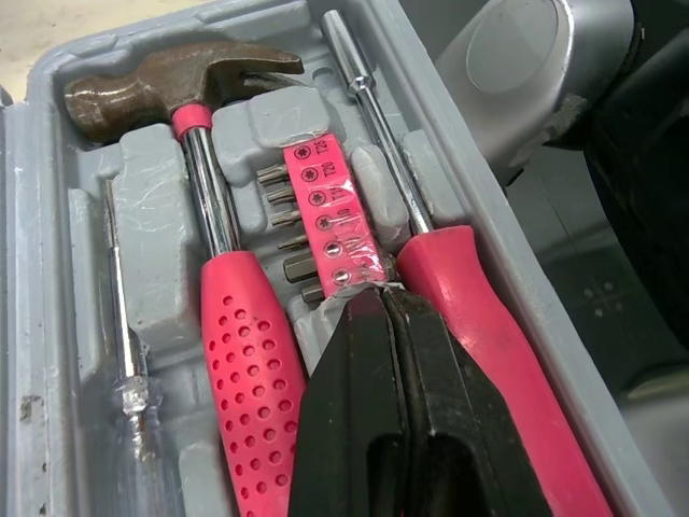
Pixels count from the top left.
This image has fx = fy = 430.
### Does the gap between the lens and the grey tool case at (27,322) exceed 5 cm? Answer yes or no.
yes

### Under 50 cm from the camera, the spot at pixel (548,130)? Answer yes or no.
yes

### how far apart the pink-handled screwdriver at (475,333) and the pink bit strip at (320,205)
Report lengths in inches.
Taking depth into account, the pink-handled screwdriver at (475,333) and the pink bit strip at (320,205) are 2.0 in apart.

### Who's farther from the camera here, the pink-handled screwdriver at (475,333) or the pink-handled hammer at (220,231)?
Of the pair the pink-handled screwdriver at (475,333) and the pink-handled hammer at (220,231), the one farther out is the pink-handled hammer.

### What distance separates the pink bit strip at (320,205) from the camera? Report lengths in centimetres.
In this image, the depth of the pink bit strip at (320,205) is roughly 11.1 cm.

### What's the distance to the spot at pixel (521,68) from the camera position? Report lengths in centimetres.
The spot at pixel (521,68) appears at a camera distance of 24.8 cm.

